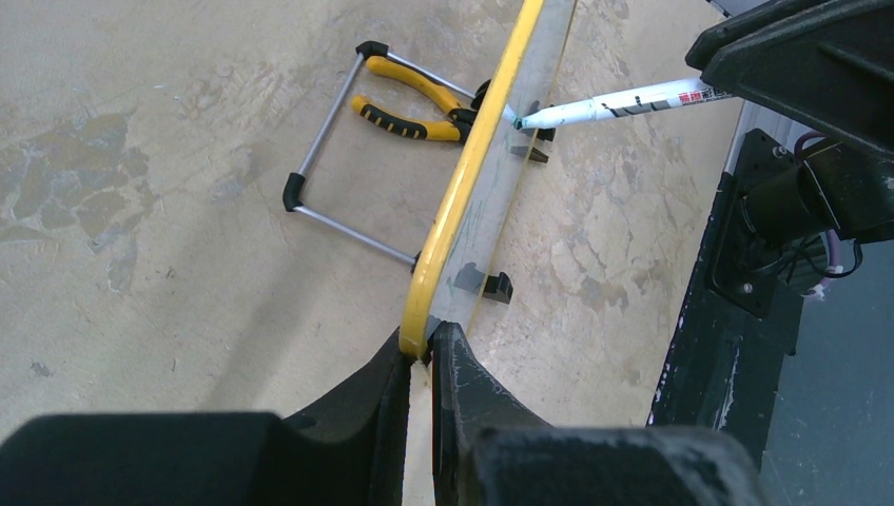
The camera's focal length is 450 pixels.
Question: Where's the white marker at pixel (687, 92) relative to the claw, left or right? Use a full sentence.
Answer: To grasp the white marker at pixel (687, 92), the jaws have to slide right.

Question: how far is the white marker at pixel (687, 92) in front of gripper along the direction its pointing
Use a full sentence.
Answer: Moving straight along its axis, the tool tip reaches the level of the white marker at pixel (687, 92) after 0.081 meters.

